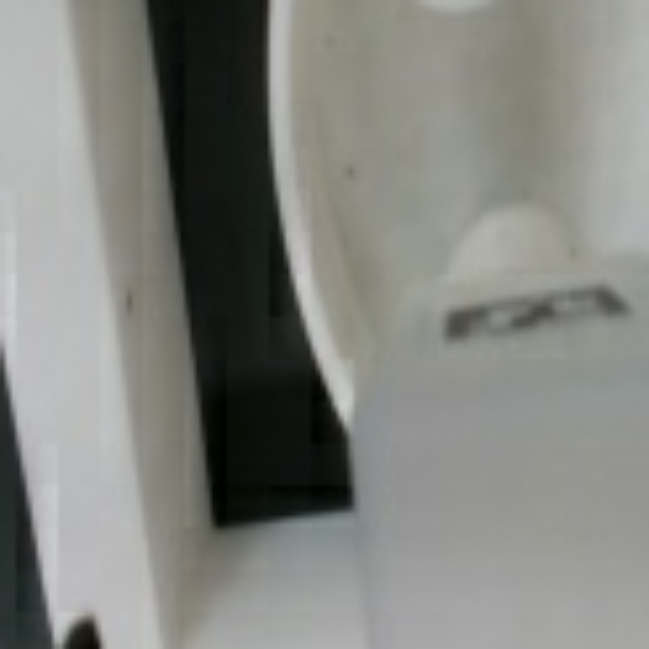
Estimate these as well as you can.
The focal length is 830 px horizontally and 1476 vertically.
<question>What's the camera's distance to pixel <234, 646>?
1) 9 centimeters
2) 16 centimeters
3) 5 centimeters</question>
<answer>2) 16 centimeters</answer>
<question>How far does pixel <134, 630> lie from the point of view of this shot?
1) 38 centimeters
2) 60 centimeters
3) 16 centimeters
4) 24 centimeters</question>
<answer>3) 16 centimeters</answer>
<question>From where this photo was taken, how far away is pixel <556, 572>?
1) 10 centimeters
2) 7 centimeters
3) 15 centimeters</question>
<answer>2) 7 centimeters</answer>
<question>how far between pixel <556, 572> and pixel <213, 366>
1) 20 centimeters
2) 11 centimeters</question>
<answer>2) 11 centimeters</answer>
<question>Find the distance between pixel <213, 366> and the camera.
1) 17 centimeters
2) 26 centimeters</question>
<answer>1) 17 centimeters</answer>
